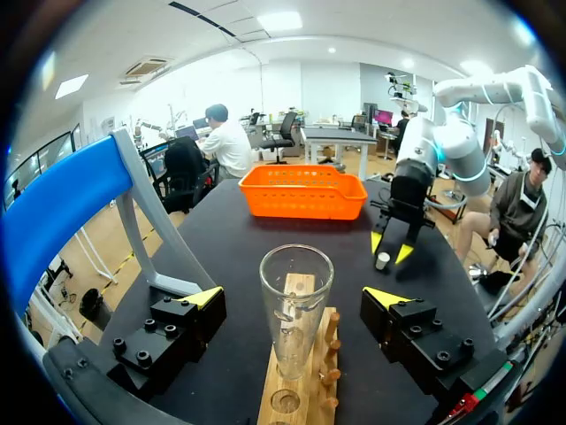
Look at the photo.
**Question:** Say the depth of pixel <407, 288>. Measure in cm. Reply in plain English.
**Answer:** Pixel <407, 288> sits 26.2 cm from the camera.

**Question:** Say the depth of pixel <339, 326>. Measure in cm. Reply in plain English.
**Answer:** Pixel <339, 326> sits 22.5 cm from the camera.

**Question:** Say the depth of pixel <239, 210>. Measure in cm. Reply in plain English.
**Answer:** Pixel <239, 210> sits 49.5 cm from the camera.

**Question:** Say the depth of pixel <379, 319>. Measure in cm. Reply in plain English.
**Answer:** Pixel <379, 319> sits 7.8 cm from the camera.

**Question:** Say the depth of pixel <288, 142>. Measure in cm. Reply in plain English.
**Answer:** Pixel <288, 142> sits 270.3 cm from the camera.

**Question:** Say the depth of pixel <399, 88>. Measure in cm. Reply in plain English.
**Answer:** Pixel <399, 88> sits 148.9 cm from the camera.

